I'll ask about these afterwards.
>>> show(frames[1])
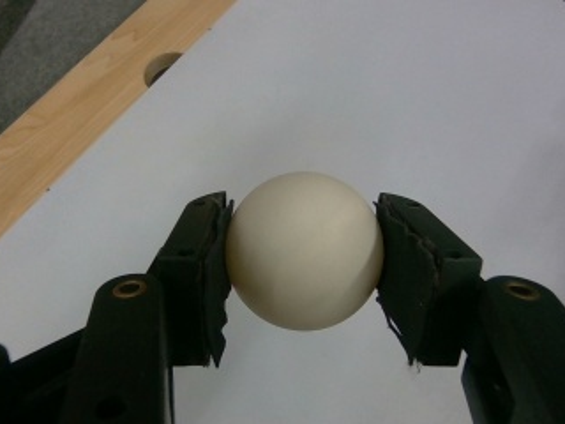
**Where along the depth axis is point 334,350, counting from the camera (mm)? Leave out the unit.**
248

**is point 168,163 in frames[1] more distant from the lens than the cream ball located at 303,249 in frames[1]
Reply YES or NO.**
YES.

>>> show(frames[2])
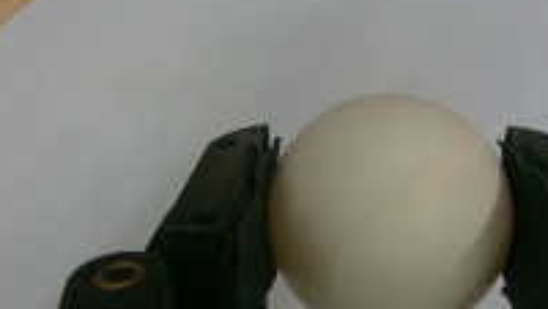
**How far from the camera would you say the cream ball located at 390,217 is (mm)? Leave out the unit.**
73

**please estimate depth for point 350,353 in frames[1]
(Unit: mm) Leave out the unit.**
247

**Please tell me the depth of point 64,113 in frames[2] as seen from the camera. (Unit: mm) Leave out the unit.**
245

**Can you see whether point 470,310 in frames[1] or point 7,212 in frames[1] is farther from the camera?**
point 7,212 in frames[1]

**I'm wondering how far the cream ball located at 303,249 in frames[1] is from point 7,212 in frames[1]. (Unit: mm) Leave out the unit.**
328

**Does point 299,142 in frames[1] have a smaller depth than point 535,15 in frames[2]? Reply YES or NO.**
NO.

